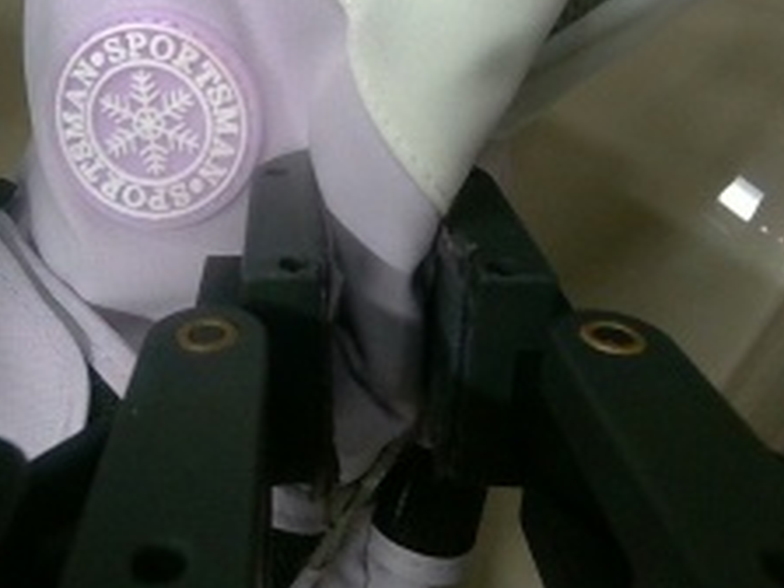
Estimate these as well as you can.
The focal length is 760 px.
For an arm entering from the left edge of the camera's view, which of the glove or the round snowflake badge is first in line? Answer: the round snowflake badge
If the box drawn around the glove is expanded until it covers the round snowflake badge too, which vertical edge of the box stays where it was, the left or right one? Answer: right
